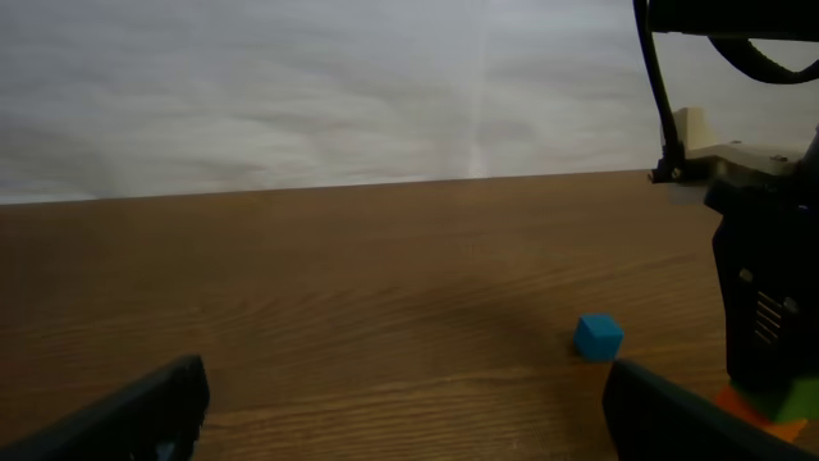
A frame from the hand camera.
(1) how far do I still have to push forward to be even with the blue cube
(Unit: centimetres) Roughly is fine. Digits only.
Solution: 20
